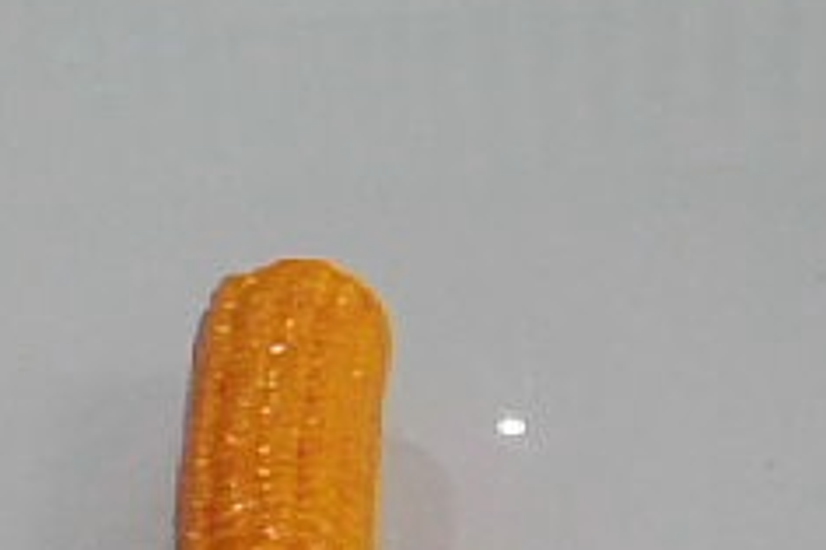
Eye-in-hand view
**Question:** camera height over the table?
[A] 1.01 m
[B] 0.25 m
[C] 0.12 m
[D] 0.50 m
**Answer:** B

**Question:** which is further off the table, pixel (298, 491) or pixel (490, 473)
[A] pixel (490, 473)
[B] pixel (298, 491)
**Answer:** B

